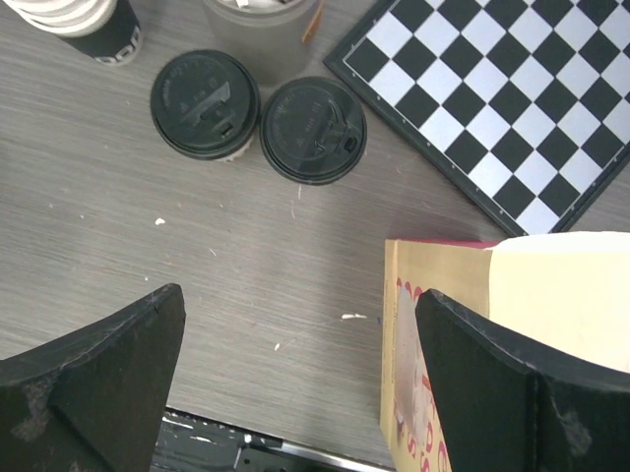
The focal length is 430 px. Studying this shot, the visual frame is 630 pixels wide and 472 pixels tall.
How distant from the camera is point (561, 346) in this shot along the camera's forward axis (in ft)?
0.672

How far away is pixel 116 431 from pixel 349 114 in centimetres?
29.8

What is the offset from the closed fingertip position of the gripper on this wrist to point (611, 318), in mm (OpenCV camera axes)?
(151, 20, 59)

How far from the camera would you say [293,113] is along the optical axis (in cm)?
34.6

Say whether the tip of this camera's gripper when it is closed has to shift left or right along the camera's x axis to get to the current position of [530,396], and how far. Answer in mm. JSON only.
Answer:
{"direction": "right", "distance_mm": 43}

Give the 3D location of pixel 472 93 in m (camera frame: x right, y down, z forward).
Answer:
(0.168, -0.151, 0.456)

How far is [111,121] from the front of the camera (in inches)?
17.81

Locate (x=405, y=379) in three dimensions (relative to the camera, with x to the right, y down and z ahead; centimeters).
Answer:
(7.7, 12.3, 36.5)

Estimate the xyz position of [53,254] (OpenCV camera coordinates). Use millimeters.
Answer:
(-281, 20, 449)

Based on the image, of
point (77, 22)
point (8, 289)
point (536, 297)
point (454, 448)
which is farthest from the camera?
point (8, 289)

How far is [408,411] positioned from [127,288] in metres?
0.311

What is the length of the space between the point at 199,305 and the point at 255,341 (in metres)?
0.073

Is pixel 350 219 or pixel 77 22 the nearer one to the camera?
pixel 77 22

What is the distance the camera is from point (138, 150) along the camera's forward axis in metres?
0.454

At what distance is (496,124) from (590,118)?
0.346 ft

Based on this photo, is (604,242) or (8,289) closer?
(604,242)

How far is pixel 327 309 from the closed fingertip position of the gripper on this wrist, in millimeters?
326

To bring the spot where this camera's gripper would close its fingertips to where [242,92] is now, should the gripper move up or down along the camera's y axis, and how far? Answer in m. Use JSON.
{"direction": "up", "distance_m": 0.134}

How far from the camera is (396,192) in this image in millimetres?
472

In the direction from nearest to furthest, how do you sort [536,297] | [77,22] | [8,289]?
[536,297], [77,22], [8,289]

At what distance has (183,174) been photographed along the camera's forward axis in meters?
0.458

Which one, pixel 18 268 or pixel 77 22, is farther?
pixel 18 268

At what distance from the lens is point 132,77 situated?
454 mm

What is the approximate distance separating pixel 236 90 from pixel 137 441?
0.953ft

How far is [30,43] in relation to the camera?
17.56 inches

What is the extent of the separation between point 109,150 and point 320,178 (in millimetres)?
249

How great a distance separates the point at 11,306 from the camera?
1.466 ft
